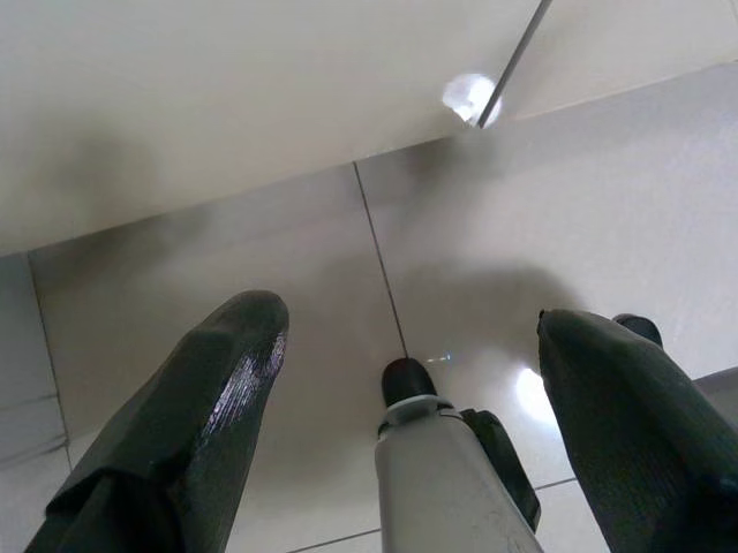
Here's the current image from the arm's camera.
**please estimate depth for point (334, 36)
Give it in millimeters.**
~300 millimeters.

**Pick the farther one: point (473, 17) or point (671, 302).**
Point (671, 302).

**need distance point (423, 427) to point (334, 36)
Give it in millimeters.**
~258 millimeters.

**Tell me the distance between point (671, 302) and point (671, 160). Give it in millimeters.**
~196 millimeters.

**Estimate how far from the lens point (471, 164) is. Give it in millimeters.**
~651 millimeters.

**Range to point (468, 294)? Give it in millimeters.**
~652 millimeters.

